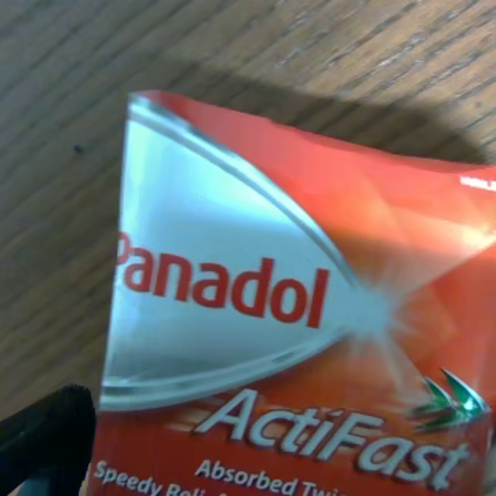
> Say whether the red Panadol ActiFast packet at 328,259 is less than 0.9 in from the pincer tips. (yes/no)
No.
